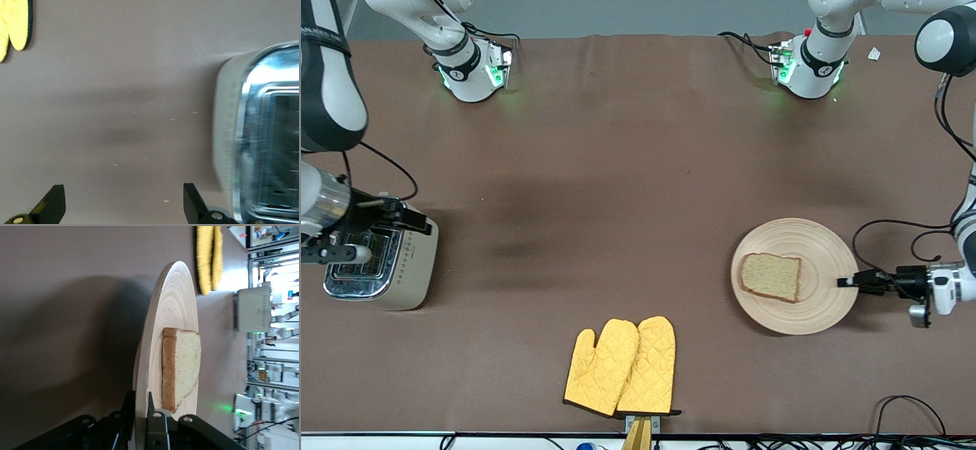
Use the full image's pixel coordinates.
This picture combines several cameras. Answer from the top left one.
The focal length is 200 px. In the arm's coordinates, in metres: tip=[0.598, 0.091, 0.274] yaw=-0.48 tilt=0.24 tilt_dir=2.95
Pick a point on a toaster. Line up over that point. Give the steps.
Toaster: pixel (266, 144)
Where the gripper would land: (160, 118)
Gap right in the picture ≈ 0.141 m
Gap up in the picture ≈ 0.010 m (measured parallel to the ground, though from here the point appears below the landing spot)
Picture right, in the arm's axes = (cos(yaw), sin(yaw)) = (cos(-0.48), sin(-0.48)) = (0.887, -0.462)
Picture up, in the arm's axes = (-sin(yaw), cos(yaw)) = (0.462, 0.887)
Move = gap right · picture right + gap up · picture up = 0.141 · (0.887, -0.462) + 0.010 · (0.462, 0.887) = (0.130, -0.056) m
Goal = tip + move = (0.598, 0.091) + (0.130, -0.056) = (0.728, 0.035) m
Distance to move = √(0.130² + (-0.056)²) = 0.142 m
Lined up before the move (within 0.02 m)? 0.142 ≥ 0.02, so no
